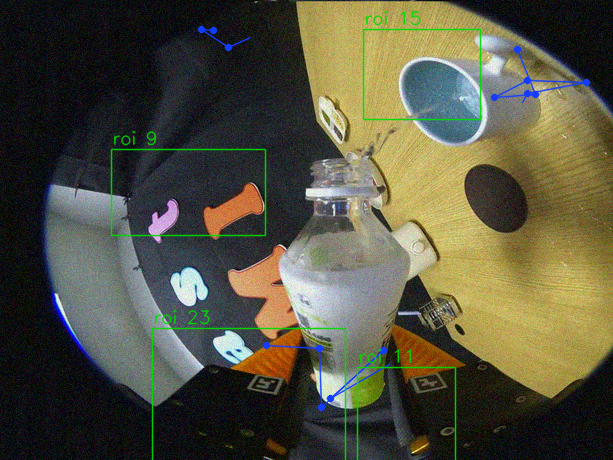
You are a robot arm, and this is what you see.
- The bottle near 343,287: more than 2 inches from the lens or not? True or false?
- true
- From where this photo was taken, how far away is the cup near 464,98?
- about 4.1 inches
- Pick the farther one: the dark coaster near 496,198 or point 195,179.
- point 195,179
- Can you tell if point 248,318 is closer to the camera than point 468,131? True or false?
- false
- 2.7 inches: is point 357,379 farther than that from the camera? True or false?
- true
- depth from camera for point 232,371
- about 2.8 inches
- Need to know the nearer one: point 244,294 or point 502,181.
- point 502,181
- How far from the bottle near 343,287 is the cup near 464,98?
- about 7.8 inches
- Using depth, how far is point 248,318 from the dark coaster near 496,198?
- about 35.0 inches
